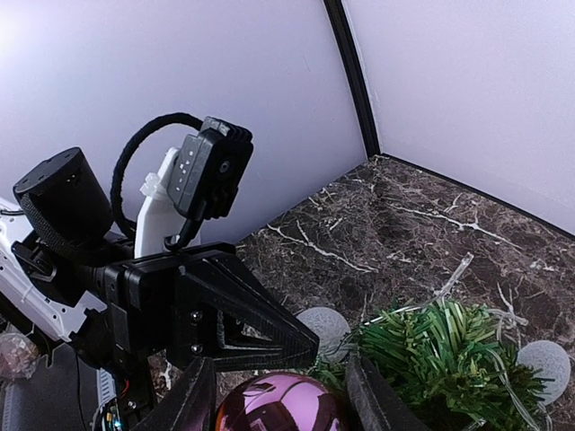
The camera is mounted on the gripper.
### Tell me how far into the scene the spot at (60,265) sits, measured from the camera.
The distance from the camera to the spot at (60,265) comes out to 8.2 inches.

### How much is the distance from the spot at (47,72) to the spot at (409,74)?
In the real scene, the spot at (47,72) and the spot at (409,74) are separated by 28.2 inches, point to point.

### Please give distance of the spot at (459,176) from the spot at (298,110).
Between the spot at (459,176) and the spot at (298,110), the distance is 15.6 inches.

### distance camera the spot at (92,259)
Measured from the camera, the spot at (92,259) is 7.3 inches away.

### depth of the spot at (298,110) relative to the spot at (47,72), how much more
Along the optical axis, the spot at (298,110) is offset behind the spot at (47,72) by 11.1 inches.

